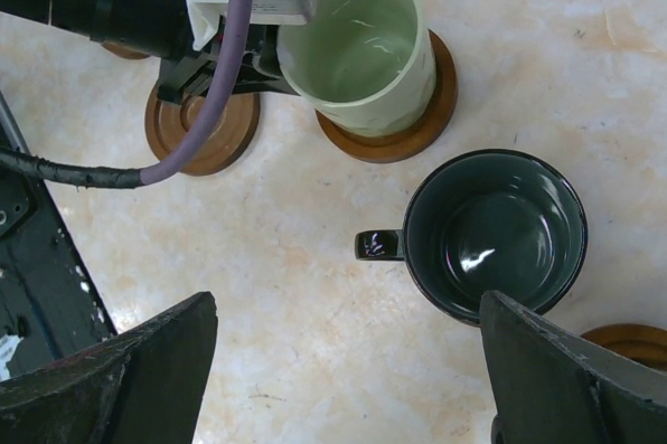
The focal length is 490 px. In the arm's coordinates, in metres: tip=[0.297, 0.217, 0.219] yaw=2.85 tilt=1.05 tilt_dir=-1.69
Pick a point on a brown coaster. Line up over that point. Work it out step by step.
Brown coaster: pixel (391, 148)
Spot straight below the gripper: (434, 306)
Error right in the picture ≈ -0.028 m
Error up in the picture ≈ 0.115 m
Picture right, in the arm's axes = (cos(yaw), sin(yaw)) = (cos(2.85), sin(2.85)) = (-0.958, 0.287)
Picture up, in the arm's axes = (-sin(yaw), cos(yaw)) = (-0.287, -0.958)
Move = error right × picture right + error up × picture up = -0.028 × (-0.958, 0.287) + 0.115 × (-0.287, -0.958) = (-0.006, -0.118) m
Goal = tip + move = (0.297, 0.217) + (-0.006, -0.118) = (0.291, 0.099) m
Distance to move = √((-0.006)² + (-0.118)²) = 0.118 m
Lined up before the move (within 0.02 m)? 0.118 ≥ 0.02, so no
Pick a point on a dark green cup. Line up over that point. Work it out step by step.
Dark green cup: pixel (494, 234)
Spot straight below the gripper: (434, 306)
Error right in the picture ≈ 0.042 m
Error up in the picture ≈ 0.047 m
Picture right, in the arm's axes = (cos(yaw), sin(yaw)) = (cos(2.85), sin(2.85)) = (-0.958, 0.287)
Picture up, in the arm's axes = (-sin(yaw), cos(yaw)) = (-0.287, -0.958)
Move = error right × picture right + error up × picture up = 0.042 × (-0.958, 0.287) + 0.047 × (-0.287, -0.958) = (-0.054, -0.033) m
Goal = tip + move = (0.297, 0.217) + (-0.054, -0.033) = (0.243, 0.184) m
Distance to move = √((-0.054)² + (-0.033)²) = 0.063 m
Lined up before the move (within 0.02 m)? 0.063 ≥ 0.02, so no
